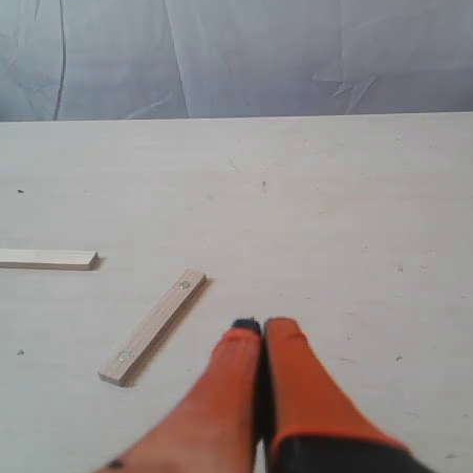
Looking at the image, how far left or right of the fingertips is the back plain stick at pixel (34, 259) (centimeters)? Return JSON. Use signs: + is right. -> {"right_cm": -19.6}
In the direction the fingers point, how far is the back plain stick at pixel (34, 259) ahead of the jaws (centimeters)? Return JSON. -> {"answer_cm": 30.7}
